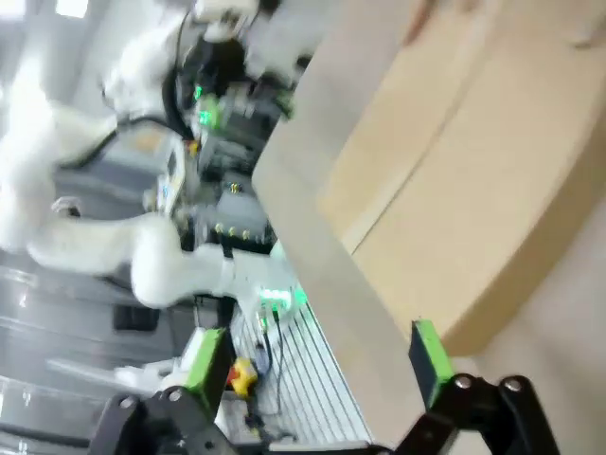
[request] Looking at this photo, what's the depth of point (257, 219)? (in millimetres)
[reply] ~2442 millimeters
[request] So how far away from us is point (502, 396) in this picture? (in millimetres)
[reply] ~85 millimeters
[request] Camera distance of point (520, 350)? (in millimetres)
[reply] ~268 millimeters
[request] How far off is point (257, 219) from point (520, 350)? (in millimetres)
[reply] ~2251 millimeters
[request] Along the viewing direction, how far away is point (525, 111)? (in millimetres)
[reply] ~210 millimeters
